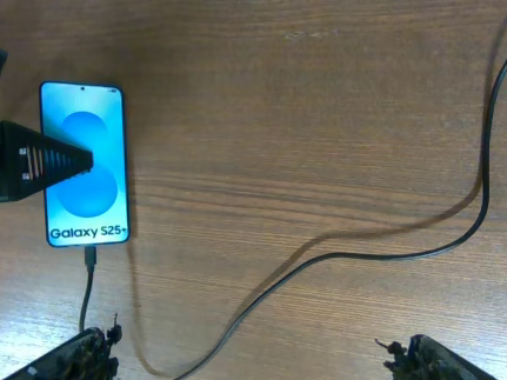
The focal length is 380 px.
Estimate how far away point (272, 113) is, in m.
0.362
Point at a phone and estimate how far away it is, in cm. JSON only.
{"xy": [81, 107], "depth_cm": 38.3}
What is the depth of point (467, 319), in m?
0.321
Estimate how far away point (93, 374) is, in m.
0.086
